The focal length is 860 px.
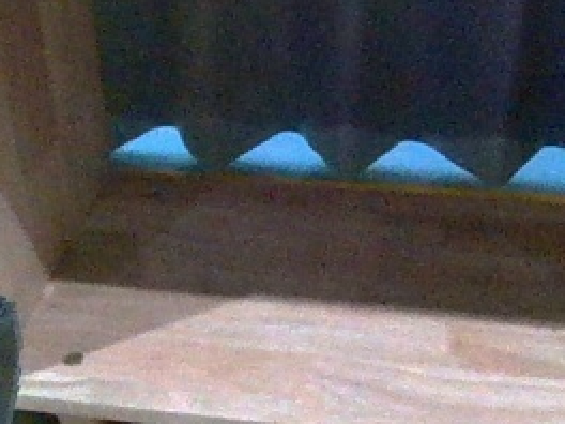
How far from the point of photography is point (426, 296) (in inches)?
28.03

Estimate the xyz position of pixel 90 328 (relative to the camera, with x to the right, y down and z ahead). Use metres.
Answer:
(-0.149, 0.090, 0.676)

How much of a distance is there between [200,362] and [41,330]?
0.425 feet

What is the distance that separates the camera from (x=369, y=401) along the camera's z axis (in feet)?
2.02

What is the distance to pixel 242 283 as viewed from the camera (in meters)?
0.72

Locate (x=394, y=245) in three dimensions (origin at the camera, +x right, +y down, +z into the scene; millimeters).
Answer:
(102, 29, 776)

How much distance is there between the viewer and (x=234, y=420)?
608 mm

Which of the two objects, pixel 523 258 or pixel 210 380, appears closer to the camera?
pixel 210 380

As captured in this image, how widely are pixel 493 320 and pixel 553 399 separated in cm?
8.7

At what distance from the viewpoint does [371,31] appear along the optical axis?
795 millimetres

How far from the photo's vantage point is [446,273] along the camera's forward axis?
29.07 inches

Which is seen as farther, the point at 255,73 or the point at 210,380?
the point at 255,73

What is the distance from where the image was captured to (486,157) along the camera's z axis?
83.7 centimetres

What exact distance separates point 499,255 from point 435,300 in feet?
0.31

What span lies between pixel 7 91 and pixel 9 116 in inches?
0.74

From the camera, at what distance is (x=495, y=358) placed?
64.9 centimetres

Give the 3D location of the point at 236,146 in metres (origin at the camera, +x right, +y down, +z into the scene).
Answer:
(-0.047, -0.067, 0.869)

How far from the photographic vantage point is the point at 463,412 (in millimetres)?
609

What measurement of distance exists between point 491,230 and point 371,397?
0.25m

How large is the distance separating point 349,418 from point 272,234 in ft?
0.73
